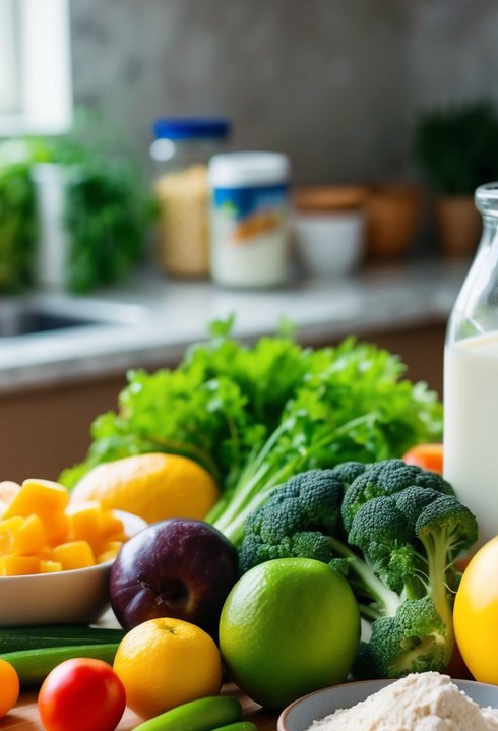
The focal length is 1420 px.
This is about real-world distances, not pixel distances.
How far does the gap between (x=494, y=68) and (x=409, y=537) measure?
9.21ft

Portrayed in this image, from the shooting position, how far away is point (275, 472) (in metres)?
1.26

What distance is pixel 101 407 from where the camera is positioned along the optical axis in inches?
93.6

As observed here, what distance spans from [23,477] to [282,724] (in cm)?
147

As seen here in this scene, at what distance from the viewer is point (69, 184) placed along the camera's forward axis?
9.08 ft

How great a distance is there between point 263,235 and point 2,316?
1.81ft

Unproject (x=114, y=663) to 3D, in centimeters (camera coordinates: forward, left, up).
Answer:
(99, 9, -21)

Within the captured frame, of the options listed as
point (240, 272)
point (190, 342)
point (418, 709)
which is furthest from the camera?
point (240, 272)

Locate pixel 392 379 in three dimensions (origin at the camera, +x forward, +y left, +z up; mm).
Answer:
(1385, -140, -14)

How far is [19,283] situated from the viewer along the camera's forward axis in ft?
9.56

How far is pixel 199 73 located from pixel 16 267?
29.5 inches

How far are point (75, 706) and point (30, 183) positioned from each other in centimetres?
203

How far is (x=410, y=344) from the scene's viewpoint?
111 inches

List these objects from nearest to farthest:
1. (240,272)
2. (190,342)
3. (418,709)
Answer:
1. (418,709)
2. (190,342)
3. (240,272)

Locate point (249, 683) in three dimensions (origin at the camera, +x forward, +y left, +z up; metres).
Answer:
(0.97, 0.00, -0.22)

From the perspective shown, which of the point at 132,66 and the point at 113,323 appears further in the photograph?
the point at 132,66

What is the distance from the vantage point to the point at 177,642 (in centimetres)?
98

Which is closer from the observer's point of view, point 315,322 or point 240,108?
point 315,322

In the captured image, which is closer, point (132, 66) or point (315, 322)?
point (315, 322)

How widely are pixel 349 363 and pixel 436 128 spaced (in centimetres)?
218

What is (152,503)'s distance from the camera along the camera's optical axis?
126cm

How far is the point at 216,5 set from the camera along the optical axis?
3328 millimetres

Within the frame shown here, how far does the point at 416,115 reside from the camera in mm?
3828
